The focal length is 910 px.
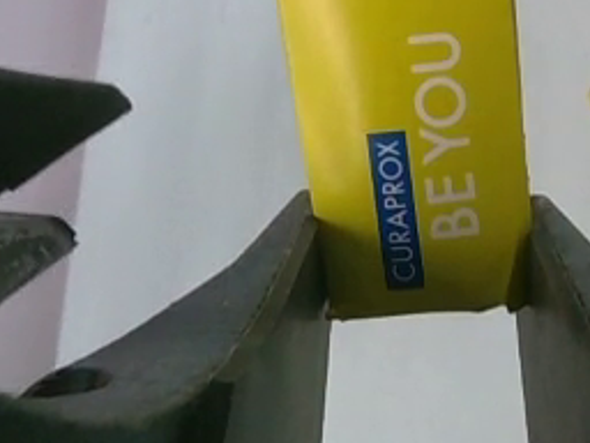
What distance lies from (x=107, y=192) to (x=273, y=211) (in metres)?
0.295

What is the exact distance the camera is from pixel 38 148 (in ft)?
1.268

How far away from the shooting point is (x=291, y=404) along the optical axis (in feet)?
0.346

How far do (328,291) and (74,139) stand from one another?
272 millimetres

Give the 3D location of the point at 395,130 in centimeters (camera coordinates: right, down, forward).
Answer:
(1.4, -1.2, 12.1)

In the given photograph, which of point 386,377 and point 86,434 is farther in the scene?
point 386,377

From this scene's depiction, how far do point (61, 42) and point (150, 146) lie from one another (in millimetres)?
201

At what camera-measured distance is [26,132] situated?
38.2cm

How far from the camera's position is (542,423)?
0.118 m

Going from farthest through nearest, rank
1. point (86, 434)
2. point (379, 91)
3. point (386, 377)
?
point (386, 377) > point (379, 91) > point (86, 434)

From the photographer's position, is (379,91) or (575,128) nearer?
(379,91)

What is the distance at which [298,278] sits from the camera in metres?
0.108

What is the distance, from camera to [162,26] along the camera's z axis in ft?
2.551

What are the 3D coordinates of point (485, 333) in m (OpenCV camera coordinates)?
(0.089, 0.052, 0.421)

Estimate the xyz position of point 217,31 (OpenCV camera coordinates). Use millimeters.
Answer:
(-58, -145, 690)

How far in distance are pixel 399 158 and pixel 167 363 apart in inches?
2.05

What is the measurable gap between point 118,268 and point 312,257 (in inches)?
27.54

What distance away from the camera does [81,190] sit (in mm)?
904

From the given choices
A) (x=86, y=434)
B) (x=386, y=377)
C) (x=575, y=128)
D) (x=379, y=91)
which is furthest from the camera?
(x=386, y=377)

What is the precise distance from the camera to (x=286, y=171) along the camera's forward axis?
58.3 cm

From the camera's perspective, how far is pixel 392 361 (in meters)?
0.477

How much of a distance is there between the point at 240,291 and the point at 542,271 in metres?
0.039
